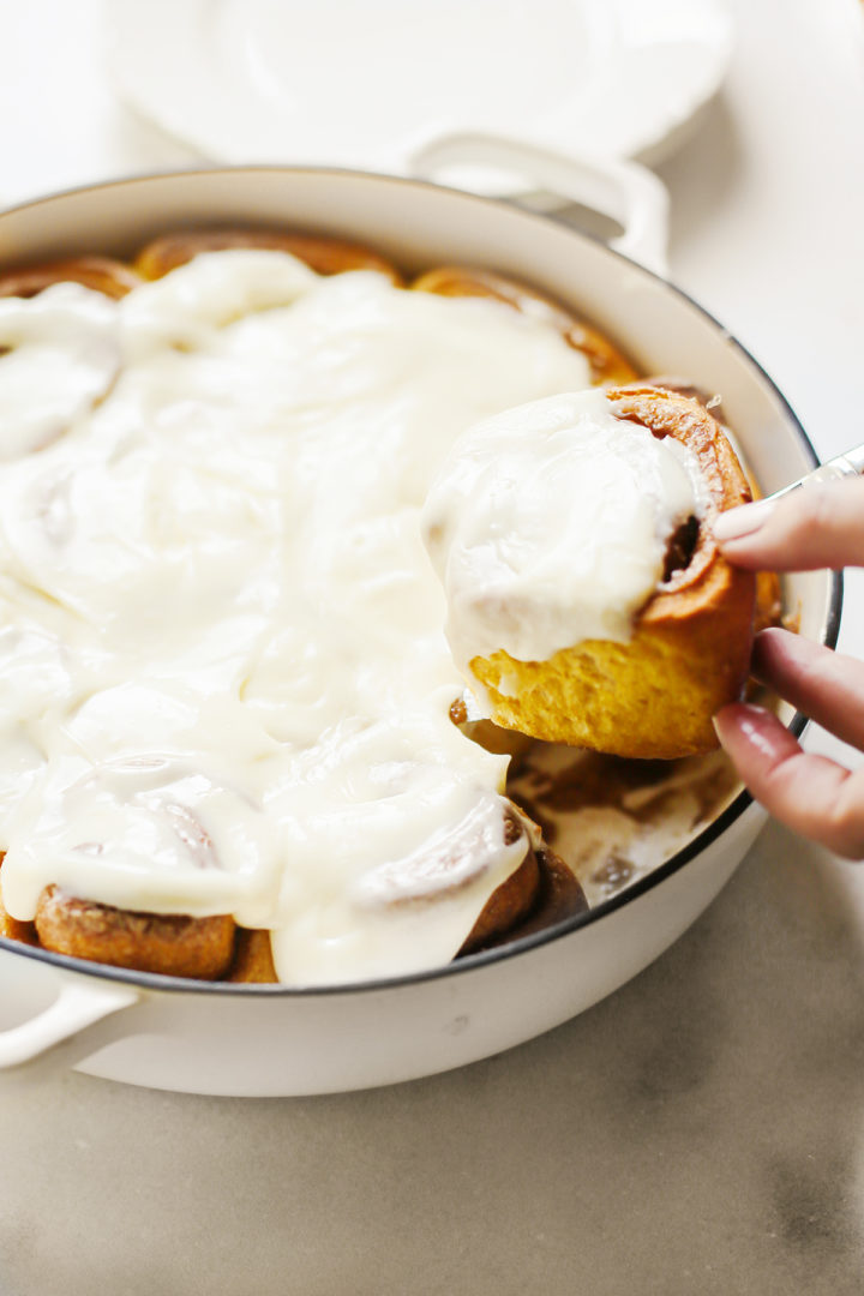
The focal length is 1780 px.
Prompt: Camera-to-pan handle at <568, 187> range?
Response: roughly 61.1 centimetres

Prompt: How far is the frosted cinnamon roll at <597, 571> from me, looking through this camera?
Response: roughly 41.6 centimetres

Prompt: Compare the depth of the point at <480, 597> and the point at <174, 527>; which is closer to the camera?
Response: the point at <480, 597>

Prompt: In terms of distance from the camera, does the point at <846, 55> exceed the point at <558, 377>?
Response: yes

